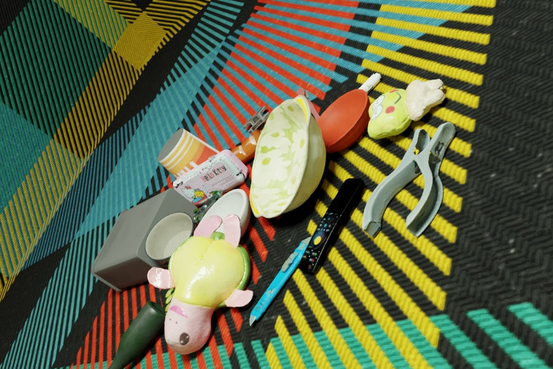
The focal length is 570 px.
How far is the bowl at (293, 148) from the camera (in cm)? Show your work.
Edges: (298, 94), (278, 216)
Physical size ≈ 19.8 cm
Size in pixels = √((298 - 278)² + (216 - 94)²) = 124 px
Depth = focal length × physical size / size in pixels = 570 × 19.8 / 124 = 91.0 cm
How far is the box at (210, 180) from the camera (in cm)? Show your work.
Edges: (183, 196), (240, 160)
Physical size ≈ 14.4 cm
Size in pixels = √((240 - 183)² + (196 - 160)²) = 67 px
Depth = focal length × physical size / size in pixels = 570 × 14.4 / 67 = 122.5 cm
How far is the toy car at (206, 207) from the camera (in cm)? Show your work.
Edges: (220, 190), (193, 222)
Physical size ≈ 8.6 cm
Size in pixels = √((220 - 193)² + (222 - 190)²) = 42 px
Depth = focal length × physical size / size in pixels = 570 × 8.6 / 42 = 116.7 cm
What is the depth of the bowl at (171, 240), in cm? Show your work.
Edges: (187, 214), (149, 257)
Physical size ≈ 11.5 cm
Size in pixels = √((187 - 149)² + (257 - 214)²) = 57 px
Depth = focal length × physical size / size in pixels = 570 × 11.5 / 57 = 115.0 cm
